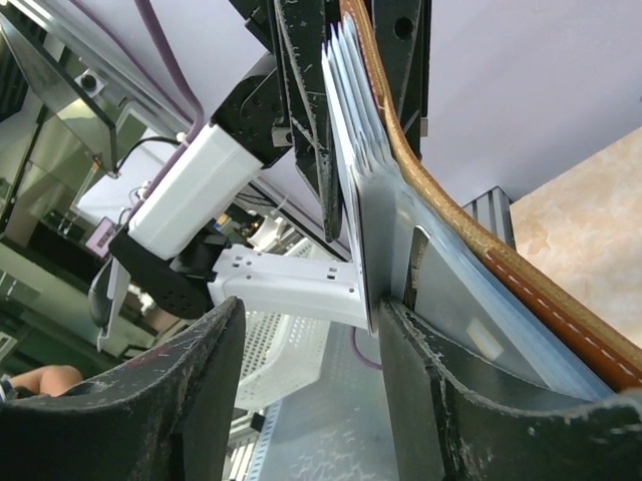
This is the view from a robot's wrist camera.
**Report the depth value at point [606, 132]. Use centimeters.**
~58.9 centimeters

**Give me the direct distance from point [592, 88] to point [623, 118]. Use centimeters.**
~6.3 centimeters

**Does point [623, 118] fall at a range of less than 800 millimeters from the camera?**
yes

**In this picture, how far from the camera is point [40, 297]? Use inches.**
~180.0 inches

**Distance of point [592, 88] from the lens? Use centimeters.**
~56.0 centimeters

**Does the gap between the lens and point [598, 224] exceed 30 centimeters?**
yes

